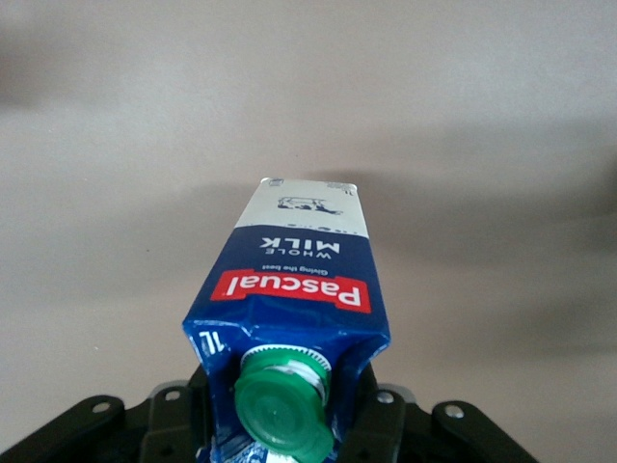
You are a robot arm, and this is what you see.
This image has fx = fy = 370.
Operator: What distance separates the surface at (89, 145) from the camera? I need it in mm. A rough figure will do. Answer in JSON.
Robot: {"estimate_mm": 406}
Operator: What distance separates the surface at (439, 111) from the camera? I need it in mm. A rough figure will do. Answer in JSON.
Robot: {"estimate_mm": 398}
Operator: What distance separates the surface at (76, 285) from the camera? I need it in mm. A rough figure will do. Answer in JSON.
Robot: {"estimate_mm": 454}
